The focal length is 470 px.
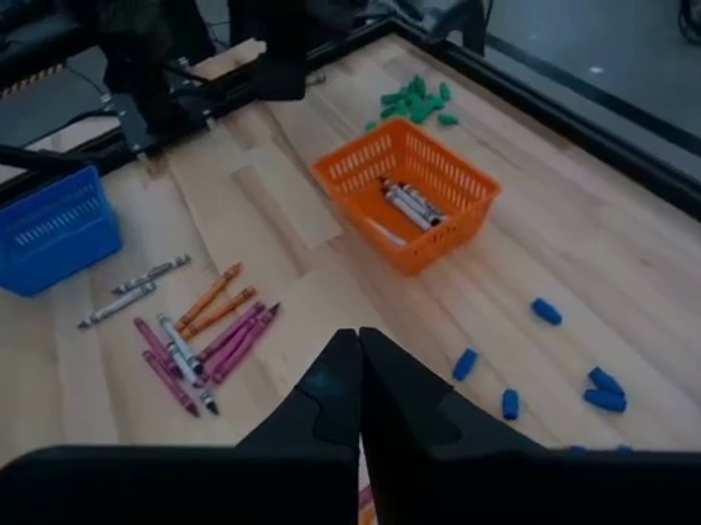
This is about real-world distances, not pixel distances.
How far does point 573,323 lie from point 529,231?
0.100 metres

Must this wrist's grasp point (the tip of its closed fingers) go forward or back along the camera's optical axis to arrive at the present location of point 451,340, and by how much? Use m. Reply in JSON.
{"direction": "forward", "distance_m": 0.291}

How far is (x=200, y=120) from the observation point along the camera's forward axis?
25.40 inches

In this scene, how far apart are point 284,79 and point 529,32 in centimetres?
212.3

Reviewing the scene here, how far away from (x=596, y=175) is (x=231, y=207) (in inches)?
15.10

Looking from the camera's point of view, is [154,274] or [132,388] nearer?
[132,388]

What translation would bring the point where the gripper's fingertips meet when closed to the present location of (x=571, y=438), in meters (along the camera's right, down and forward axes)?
(0.151, 0.102, 0.230)

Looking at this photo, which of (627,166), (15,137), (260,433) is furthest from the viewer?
(15,137)

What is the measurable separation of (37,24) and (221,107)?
1.801ft

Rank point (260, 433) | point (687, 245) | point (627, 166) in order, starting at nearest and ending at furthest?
point (260, 433) → point (687, 245) → point (627, 166)

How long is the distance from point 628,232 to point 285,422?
45.2 cm

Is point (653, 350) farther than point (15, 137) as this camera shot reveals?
No

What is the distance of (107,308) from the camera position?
478mm

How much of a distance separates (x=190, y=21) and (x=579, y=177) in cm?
240.0

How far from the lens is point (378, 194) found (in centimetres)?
51.5

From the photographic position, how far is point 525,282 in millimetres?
422

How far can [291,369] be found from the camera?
0.407 meters

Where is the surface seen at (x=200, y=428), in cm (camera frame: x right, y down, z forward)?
(-12.5, 13.9, 38.7)

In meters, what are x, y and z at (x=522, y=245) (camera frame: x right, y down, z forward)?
(0.154, -0.015, 0.446)

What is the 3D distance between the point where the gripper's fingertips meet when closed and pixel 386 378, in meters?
0.031

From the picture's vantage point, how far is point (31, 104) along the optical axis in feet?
8.634

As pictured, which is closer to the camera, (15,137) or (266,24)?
(266,24)

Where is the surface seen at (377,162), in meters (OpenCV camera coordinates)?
(0.028, -0.108, 0.518)

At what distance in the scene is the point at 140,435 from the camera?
1.281 feet

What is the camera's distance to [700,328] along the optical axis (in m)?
0.373

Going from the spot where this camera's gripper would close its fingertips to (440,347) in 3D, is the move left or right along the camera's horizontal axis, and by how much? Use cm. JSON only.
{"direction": "right", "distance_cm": 7.2}

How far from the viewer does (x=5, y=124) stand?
255.1 centimetres
